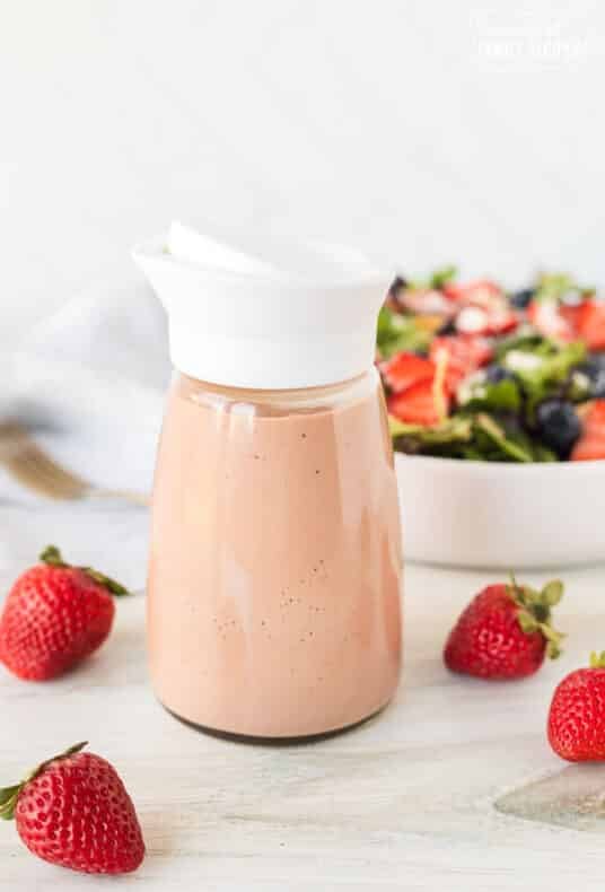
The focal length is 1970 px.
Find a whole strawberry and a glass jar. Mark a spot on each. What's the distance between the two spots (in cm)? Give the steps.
Whole strawberry: at (505, 632), depth ≈ 65.8 cm
Glass jar: at (273, 558), depth ≈ 60.0 cm
Difference across the image ≈ 8.1 cm
Depth difference = 65.8 - 60.0 = 5.8 cm
Distance = √(difference across the image² + depth difference²) = √(8.1² + 5.8²) = 10.0 cm
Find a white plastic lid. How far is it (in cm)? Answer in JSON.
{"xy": [264, 309], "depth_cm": 57.1}
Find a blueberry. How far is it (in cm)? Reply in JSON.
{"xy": [558, 426], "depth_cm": 77.2}
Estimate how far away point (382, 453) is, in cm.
62.0
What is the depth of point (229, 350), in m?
0.58
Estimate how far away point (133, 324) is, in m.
0.90
